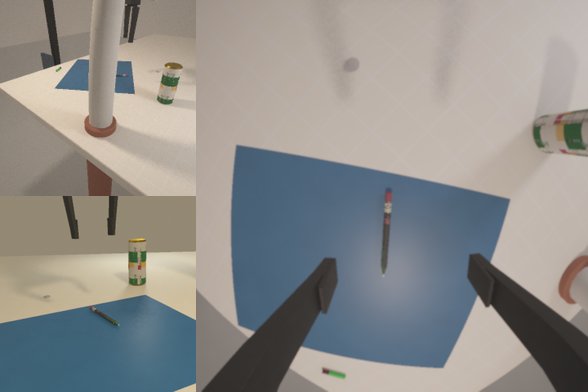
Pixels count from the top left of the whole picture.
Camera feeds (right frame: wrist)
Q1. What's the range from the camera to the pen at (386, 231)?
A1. ~0.31 m.

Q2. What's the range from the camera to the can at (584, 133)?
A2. ~0.19 m.

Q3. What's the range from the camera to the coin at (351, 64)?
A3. ~0.27 m.

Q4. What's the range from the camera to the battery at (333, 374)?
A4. ~0.36 m.

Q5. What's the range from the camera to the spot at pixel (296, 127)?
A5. ~0.29 m.

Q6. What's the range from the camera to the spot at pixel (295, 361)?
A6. ~0.37 m.

